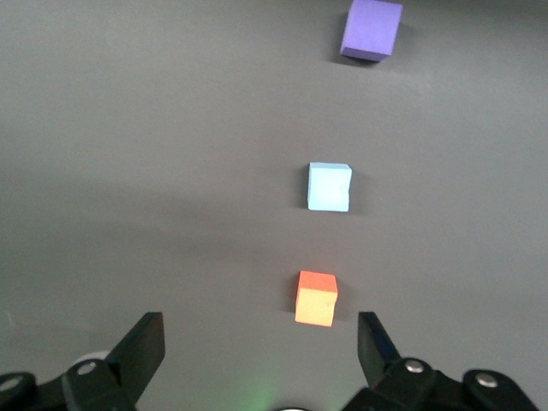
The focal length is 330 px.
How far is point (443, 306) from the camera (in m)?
0.58
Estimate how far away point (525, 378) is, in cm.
60.1
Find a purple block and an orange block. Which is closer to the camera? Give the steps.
Purple block: pixel (373, 19), depth ≈ 42.3 cm
Orange block: pixel (317, 293), depth ≈ 52.7 cm
Compare the depths: 42.3 < 52.7
Closer: purple block
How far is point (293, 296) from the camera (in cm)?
59.5
